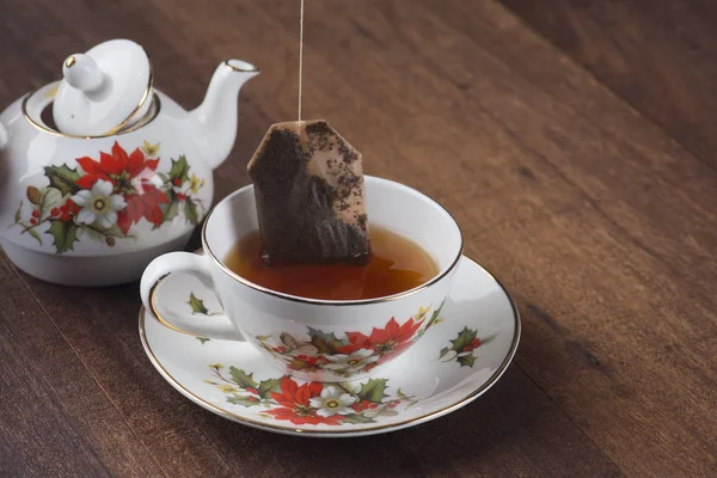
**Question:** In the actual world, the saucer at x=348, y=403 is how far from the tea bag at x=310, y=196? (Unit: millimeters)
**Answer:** 83 mm

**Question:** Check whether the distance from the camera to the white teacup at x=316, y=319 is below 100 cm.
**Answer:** Yes

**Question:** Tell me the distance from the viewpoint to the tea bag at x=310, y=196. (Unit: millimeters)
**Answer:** 643 mm

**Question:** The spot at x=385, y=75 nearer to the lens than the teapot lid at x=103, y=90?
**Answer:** No

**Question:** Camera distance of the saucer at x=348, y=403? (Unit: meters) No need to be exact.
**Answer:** 0.62 m

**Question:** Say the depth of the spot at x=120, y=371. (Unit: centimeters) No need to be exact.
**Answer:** 64 cm

